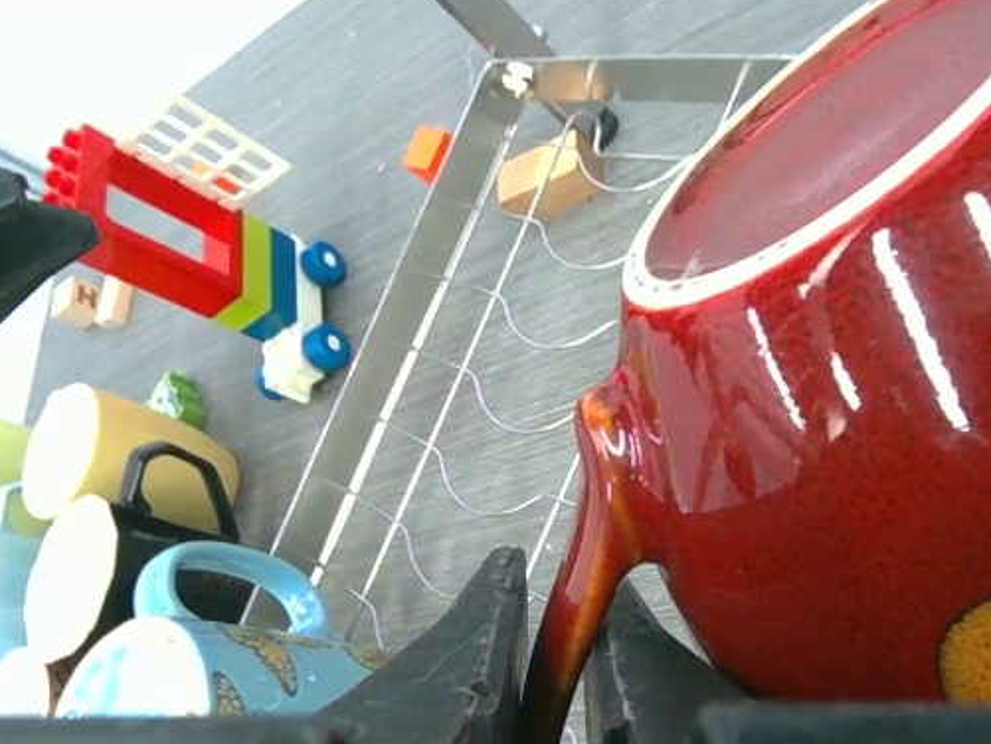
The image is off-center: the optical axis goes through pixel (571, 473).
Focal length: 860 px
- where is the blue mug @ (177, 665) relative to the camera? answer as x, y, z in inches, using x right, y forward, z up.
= (-4.9, 10.5, -2.4)
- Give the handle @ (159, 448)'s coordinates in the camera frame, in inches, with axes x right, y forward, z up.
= (-8.6, 17.7, 0.5)
